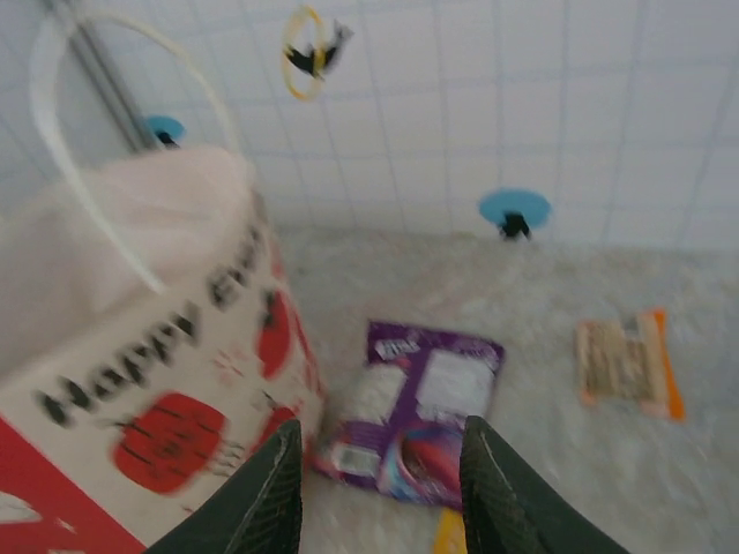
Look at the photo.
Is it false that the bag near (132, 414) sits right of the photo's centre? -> yes
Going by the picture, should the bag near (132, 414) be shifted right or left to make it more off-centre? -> left
